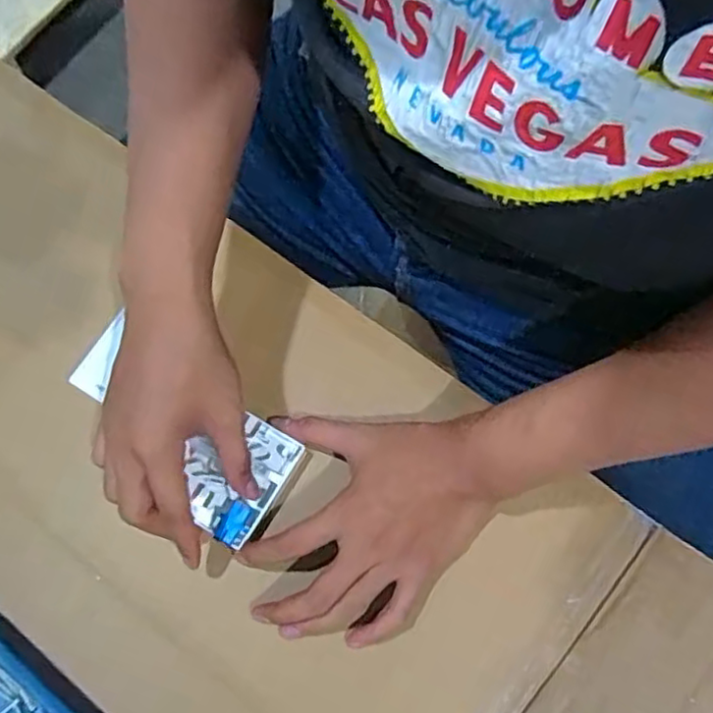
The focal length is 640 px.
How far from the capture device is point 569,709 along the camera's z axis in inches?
15.64

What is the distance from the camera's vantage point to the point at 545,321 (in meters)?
0.45

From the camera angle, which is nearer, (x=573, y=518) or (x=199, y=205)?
(x=199, y=205)

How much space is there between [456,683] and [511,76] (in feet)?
1.17

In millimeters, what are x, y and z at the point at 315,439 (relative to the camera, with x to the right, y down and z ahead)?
(-28, 59, 436)

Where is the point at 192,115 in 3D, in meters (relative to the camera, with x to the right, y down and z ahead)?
(-0.094, -0.132, 0.389)

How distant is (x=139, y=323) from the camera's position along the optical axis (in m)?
0.39

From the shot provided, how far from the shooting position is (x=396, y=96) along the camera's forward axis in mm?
328

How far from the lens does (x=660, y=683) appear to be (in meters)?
0.41

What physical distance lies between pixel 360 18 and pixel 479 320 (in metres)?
0.22

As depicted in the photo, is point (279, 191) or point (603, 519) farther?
point (279, 191)

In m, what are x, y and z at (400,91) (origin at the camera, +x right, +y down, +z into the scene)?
(0.019, -0.118, 0.325)

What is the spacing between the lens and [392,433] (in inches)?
16.57

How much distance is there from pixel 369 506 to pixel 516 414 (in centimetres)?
10.5

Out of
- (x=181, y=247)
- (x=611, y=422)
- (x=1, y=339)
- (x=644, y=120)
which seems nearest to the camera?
(x=644, y=120)

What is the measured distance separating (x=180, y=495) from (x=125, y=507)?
4.6 cm

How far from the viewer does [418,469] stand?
1.327ft

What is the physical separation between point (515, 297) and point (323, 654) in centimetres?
28.5

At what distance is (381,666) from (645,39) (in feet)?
1.25

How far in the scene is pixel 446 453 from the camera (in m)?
0.40

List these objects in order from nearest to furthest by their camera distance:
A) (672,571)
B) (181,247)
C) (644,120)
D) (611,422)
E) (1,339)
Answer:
1. (644,120)
2. (611,422)
3. (181,247)
4. (672,571)
5. (1,339)

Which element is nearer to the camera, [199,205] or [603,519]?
[199,205]

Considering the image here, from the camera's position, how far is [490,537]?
45.5 centimetres
